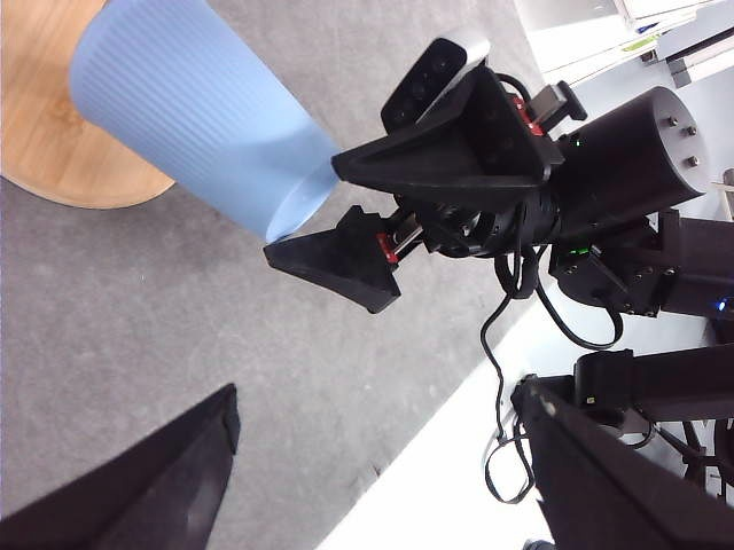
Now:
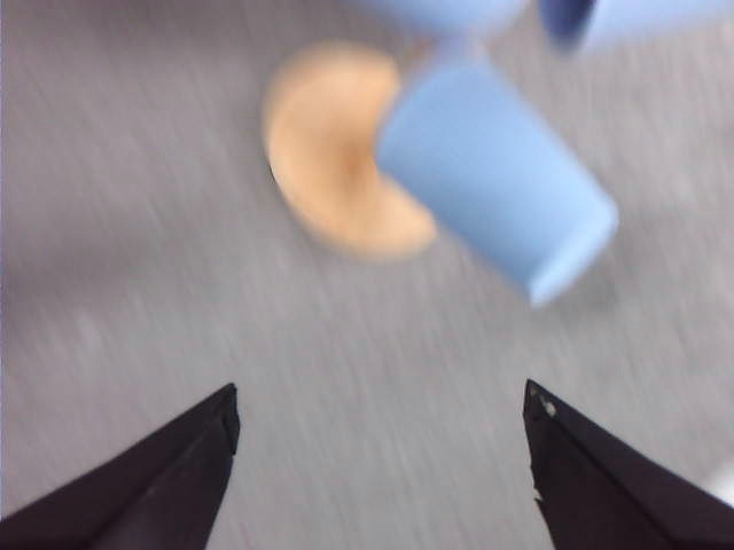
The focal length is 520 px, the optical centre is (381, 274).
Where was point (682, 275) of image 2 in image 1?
hidden
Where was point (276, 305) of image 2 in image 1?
out of view
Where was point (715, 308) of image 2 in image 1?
hidden
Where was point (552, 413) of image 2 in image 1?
on the gripper
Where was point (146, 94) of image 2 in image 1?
out of view
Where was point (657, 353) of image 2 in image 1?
[420, 290]
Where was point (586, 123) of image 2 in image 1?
[339, 76]
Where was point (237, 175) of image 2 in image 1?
out of view
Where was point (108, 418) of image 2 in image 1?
out of view
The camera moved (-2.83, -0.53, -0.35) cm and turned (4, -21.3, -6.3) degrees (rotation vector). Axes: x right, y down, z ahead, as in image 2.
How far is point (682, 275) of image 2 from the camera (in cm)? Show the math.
Same point in image 1: hidden, so can't triangulate
Depth by eye ~ 52.7 cm
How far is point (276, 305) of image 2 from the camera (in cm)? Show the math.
Same point in image 1: out of view, so can't triangulate
Depth by eye ~ 35.6 cm
